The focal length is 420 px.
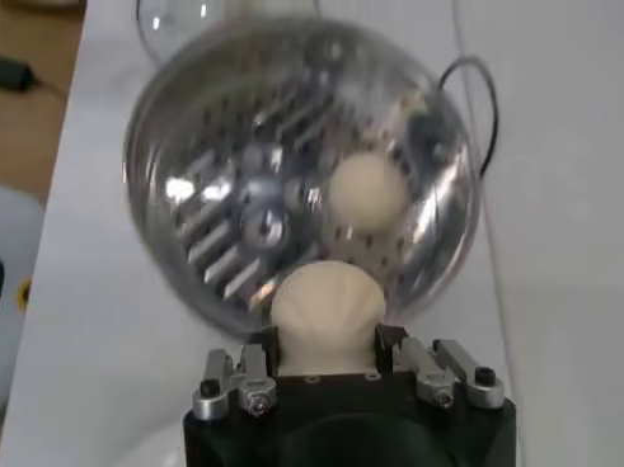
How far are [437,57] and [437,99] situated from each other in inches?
13.95

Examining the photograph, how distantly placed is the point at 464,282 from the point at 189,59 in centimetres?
45.9

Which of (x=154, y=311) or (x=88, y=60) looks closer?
(x=154, y=311)

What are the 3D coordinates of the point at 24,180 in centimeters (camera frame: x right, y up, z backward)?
(-86.3, 15.8, -123.7)

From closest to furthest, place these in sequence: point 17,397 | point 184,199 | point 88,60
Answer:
point 184,199 < point 17,397 < point 88,60

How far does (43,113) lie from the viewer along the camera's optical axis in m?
1.320

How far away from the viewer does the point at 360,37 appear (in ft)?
1.311

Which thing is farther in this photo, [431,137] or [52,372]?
[52,372]

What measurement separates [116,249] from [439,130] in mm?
397

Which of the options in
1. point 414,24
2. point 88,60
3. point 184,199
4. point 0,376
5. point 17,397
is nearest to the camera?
point 184,199

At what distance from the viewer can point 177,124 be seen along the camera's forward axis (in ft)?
1.303

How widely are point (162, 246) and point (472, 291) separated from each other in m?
0.436

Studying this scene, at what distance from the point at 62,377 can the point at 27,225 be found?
2.291 feet

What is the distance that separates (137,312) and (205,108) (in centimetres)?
25.4

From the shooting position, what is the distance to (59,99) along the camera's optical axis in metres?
1.344

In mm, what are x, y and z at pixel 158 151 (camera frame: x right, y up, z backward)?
(-139, 74, -376)

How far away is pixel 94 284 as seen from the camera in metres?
0.493

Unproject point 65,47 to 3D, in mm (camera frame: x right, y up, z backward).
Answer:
(-835, 629, -1402)

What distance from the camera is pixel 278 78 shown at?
447 mm

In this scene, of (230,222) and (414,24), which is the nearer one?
(230,222)

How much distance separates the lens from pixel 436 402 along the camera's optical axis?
14.6 cm

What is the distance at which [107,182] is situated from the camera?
21.02 inches

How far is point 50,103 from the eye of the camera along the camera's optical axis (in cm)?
133.5
